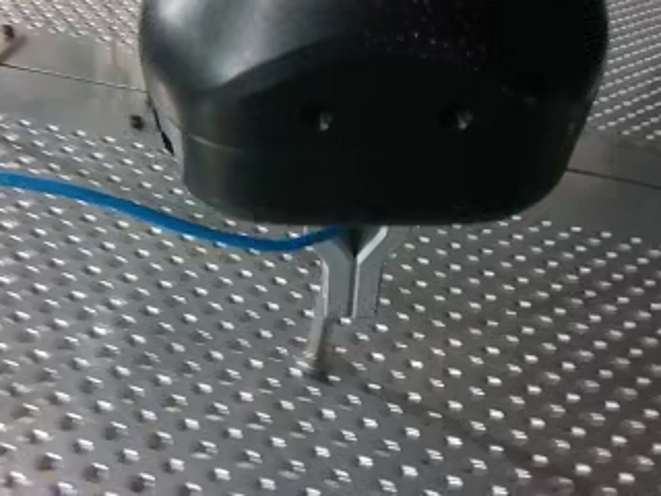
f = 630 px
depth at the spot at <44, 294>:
12.6in
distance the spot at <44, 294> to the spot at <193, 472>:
5.1in
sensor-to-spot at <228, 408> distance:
11.3in
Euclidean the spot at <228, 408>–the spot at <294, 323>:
2.4in
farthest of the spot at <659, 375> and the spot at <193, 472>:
the spot at <659, 375>
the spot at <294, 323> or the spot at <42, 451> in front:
the spot at <42, 451>
